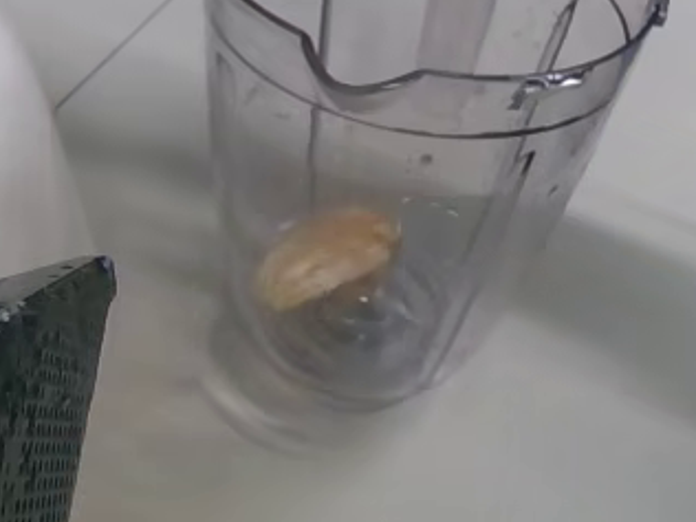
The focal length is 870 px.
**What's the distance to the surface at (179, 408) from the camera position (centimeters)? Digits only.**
33.0

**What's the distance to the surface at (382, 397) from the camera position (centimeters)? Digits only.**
32.8

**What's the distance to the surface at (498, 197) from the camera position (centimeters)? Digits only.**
23.5

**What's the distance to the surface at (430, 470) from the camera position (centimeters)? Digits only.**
32.7

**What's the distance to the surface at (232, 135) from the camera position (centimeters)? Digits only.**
24.1

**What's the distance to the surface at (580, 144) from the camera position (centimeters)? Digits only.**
23.3

